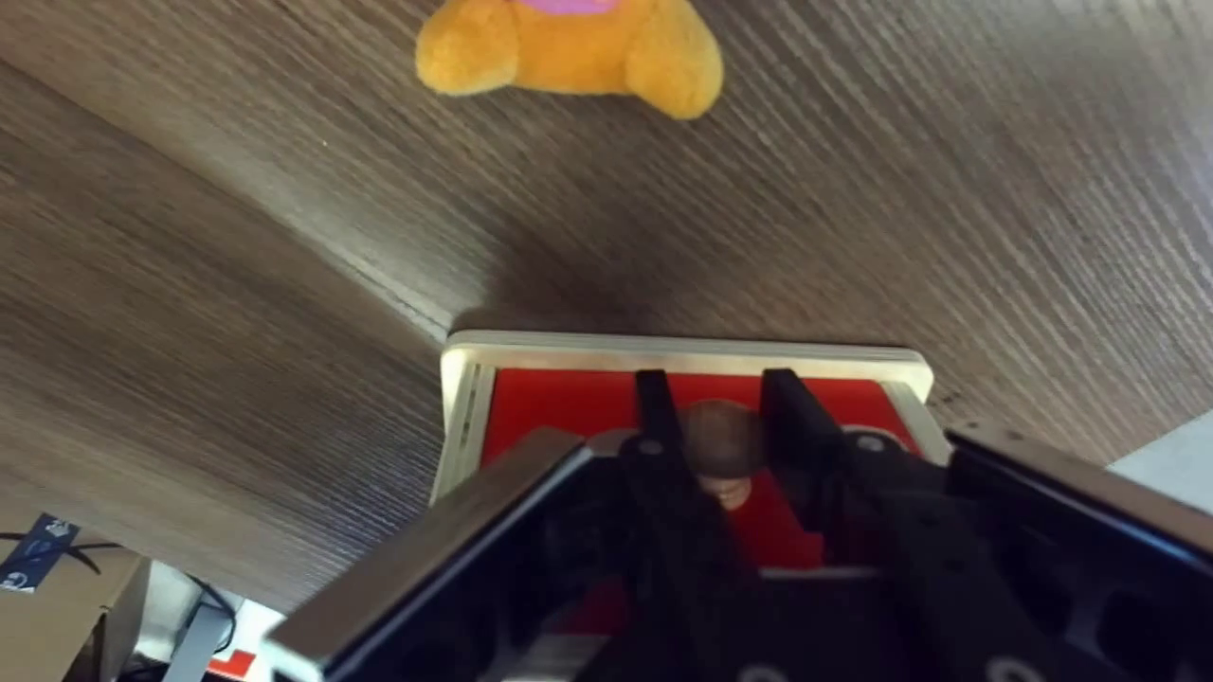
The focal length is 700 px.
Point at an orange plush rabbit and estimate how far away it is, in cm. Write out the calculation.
Position in the image: (557, 45)
Opposite edges: (417, 59), (720, 59)
Apparent span = 720 - 417 = 303 px
Real span ~ 6.0 cm
Distance from the camera = focal length * real span / apparent span = 700 * 6.0 / 303 = 13.9 cm
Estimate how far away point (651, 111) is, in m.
0.178
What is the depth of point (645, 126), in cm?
18.0
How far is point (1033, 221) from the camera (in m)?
0.194
